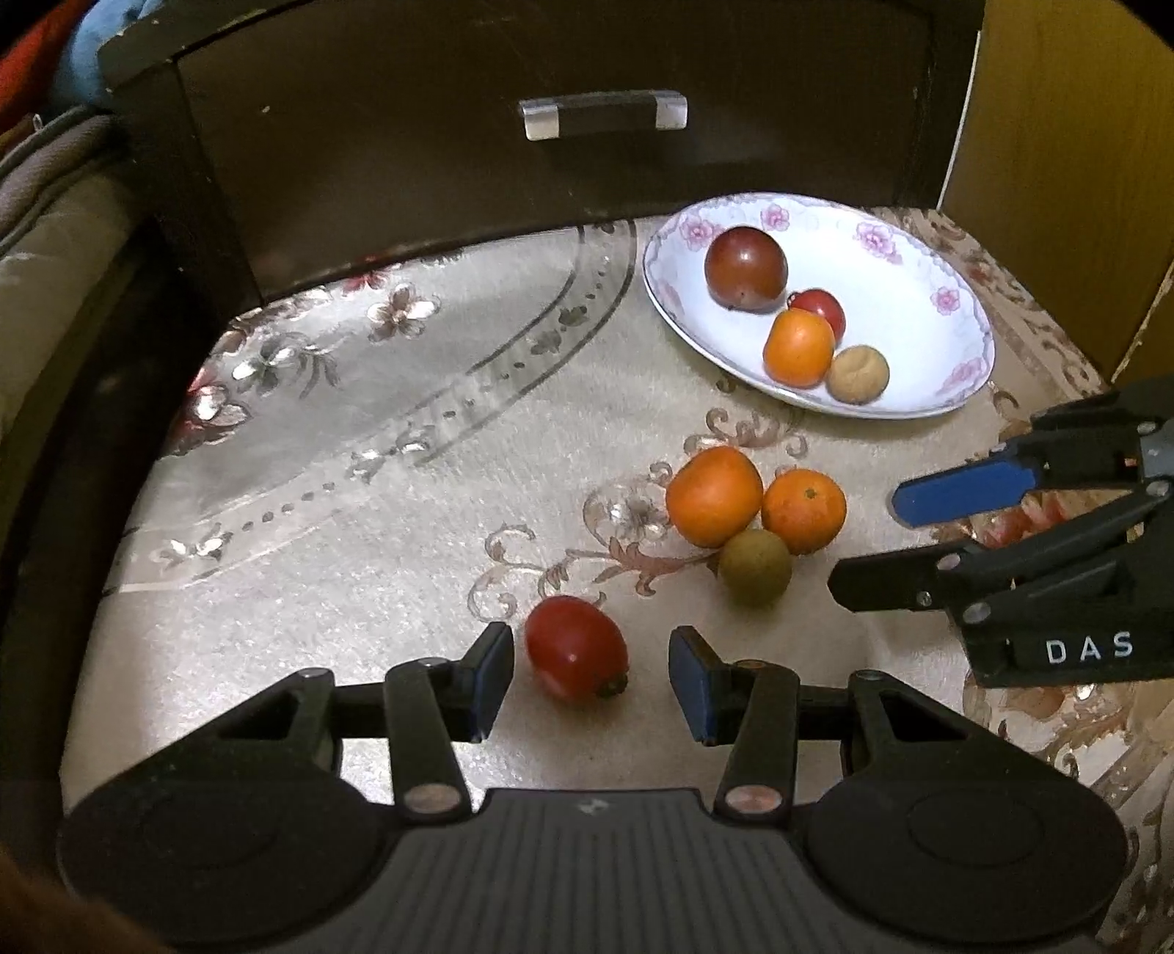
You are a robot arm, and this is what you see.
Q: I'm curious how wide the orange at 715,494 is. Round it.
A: 3 cm
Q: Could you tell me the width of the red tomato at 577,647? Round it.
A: 3 cm
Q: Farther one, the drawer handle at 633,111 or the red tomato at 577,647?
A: The drawer handle
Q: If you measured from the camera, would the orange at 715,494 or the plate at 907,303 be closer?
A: The orange
